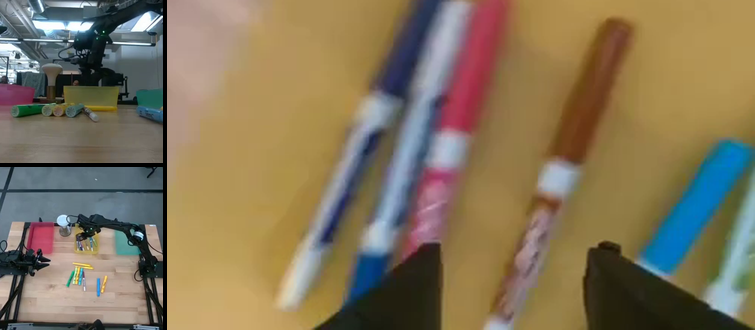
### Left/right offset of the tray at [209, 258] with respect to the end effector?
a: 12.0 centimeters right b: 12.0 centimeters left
b

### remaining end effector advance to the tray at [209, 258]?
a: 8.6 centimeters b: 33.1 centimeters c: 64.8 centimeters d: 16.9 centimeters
a

